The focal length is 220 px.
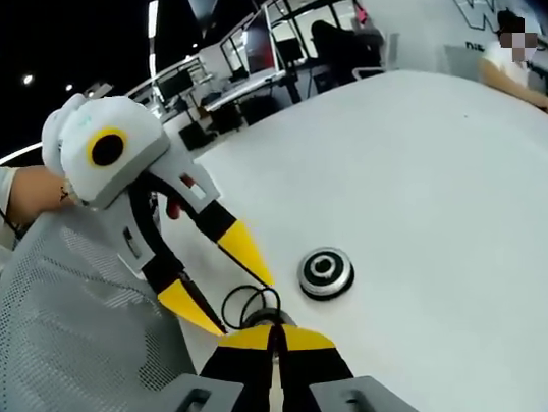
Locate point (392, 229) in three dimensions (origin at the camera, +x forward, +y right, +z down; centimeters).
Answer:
(18.0, 11.1, 2.1)

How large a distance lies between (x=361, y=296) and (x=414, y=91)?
63.7 centimetres

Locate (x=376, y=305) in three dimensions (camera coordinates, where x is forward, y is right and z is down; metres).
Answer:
(0.135, 0.076, 0.073)

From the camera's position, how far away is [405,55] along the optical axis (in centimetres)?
145.5

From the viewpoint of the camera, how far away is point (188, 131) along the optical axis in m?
3.346

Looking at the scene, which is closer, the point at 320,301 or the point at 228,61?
the point at 320,301

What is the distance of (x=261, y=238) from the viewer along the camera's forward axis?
0.232 meters

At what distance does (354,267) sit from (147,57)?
517.8 cm

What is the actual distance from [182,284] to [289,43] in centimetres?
296.6

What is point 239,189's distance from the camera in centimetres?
33.0

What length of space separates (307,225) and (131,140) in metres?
0.179

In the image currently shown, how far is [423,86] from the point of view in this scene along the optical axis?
20.05 inches

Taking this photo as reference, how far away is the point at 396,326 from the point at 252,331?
103 millimetres

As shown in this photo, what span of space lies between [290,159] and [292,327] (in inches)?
11.35

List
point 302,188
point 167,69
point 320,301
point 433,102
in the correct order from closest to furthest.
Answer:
point 320,301 < point 302,188 < point 433,102 < point 167,69

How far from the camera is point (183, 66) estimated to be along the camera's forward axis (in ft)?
13.467

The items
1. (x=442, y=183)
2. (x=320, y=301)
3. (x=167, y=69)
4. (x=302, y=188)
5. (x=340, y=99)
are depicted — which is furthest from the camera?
(x=167, y=69)

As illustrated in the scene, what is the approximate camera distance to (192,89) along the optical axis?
10.166 ft

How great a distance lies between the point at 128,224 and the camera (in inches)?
5.05

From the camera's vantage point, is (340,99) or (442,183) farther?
(340,99)

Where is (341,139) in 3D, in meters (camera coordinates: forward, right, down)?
(0.349, 0.117, -0.117)

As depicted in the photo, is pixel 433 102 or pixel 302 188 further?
pixel 433 102

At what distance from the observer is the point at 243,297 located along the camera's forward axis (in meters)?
0.182
